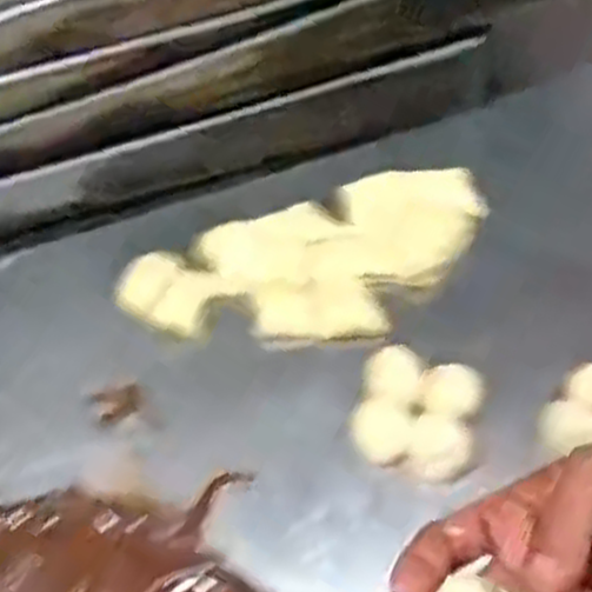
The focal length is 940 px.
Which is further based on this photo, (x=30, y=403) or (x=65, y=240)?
(x=65, y=240)

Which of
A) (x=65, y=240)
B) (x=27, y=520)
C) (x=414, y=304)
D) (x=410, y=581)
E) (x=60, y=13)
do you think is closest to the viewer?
(x=410, y=581)

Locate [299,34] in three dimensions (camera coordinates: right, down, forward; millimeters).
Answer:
(2, -167, 593)

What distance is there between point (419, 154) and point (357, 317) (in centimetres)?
13.7

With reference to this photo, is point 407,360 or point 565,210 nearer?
point 407,360

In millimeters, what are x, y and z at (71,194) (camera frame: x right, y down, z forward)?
(-155, -70, 652)

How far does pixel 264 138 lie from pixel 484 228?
16.8 centimetres

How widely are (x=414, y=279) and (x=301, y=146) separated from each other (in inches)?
5.33

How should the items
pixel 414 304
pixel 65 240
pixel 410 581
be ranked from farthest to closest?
pixel 65 240 → pixel 414 304 → pixel 410 581

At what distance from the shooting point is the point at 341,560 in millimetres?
504

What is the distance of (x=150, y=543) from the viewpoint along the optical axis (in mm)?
448

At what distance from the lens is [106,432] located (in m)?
0.563

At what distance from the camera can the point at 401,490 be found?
0.524m

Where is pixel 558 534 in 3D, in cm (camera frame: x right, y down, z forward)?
(9.6, 8.7, 35.0)

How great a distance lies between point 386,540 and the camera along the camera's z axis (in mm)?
508

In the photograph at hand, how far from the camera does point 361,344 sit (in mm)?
576

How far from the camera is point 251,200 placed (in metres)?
0.678

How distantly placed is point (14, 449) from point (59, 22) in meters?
0.249

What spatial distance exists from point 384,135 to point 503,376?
0.200 metres

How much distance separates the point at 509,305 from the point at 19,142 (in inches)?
12.63

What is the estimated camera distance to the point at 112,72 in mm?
572

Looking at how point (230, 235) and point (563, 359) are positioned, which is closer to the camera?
point (563, 359)

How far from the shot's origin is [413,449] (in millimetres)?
528
